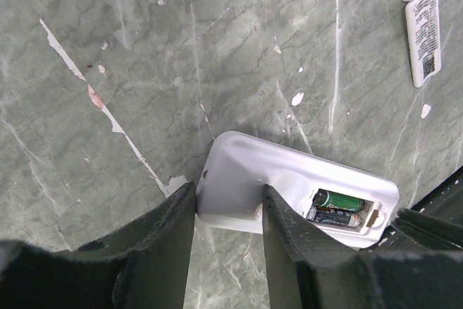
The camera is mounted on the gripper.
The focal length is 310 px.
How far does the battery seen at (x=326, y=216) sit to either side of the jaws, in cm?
right by 5.5 cm
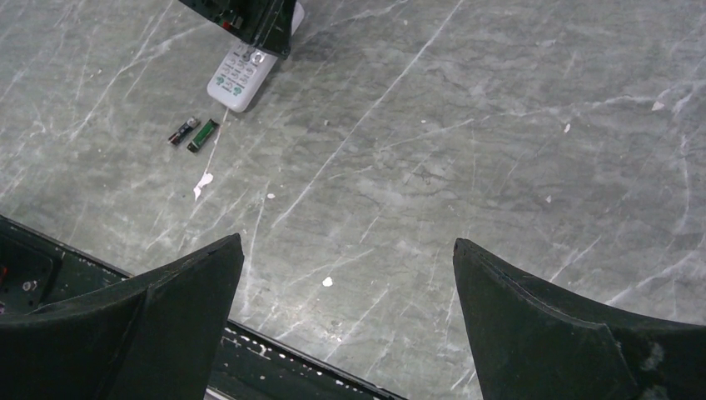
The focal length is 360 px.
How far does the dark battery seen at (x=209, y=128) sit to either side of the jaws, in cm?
left by 15.9 cm
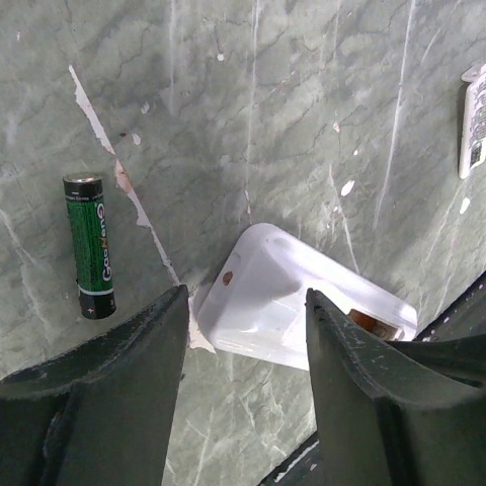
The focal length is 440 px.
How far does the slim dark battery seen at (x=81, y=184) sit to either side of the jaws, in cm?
left by 4.2 cm
